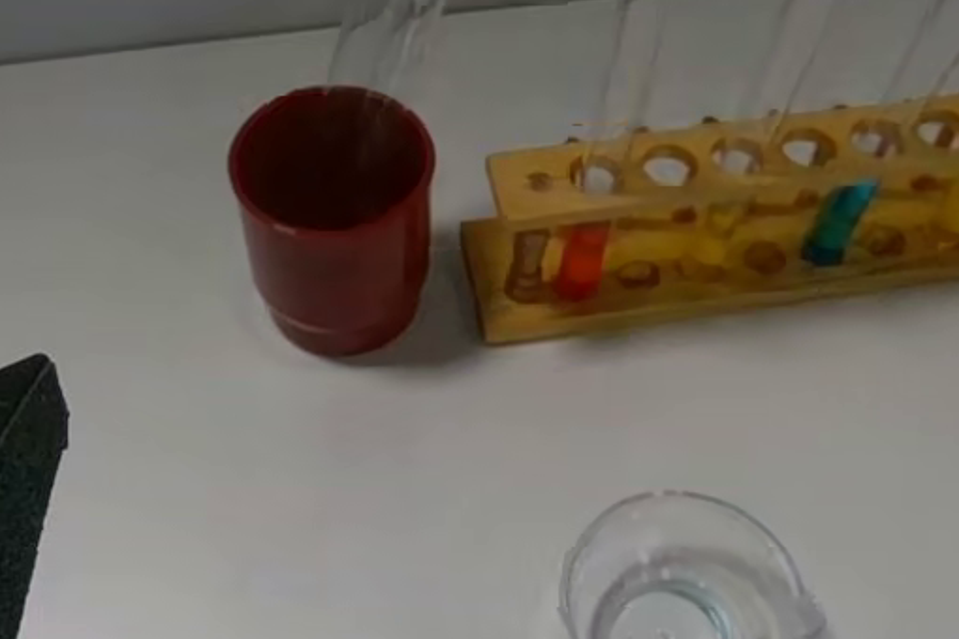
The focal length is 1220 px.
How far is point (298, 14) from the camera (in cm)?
64.2
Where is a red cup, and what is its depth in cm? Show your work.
Pixel: (335, 156)
Edge pixels: (330, 87), (330, 356)
Apparent size = 356 - 87 = 269 px
Actual size ~ 11.2 cm
Distance = focal length * actual size / apparent size = 1220 * 11.2 / 269 = 50.8 cm
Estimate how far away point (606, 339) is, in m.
0.536
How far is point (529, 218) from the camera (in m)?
0.464
